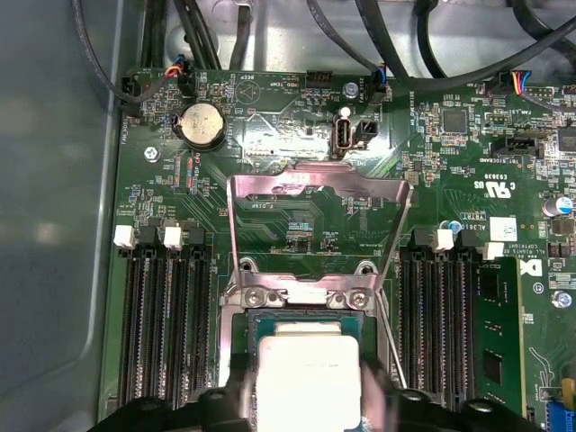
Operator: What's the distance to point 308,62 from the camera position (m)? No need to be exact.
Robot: 0.19 metres
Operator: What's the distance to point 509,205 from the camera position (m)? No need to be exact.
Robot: 0.17 metres
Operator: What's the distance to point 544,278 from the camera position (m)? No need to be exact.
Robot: 0.17 metres
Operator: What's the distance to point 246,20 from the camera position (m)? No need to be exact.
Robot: 0.19 metres
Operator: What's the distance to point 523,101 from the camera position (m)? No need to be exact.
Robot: 0.18 metres
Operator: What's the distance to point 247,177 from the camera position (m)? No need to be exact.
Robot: 0.12 metres
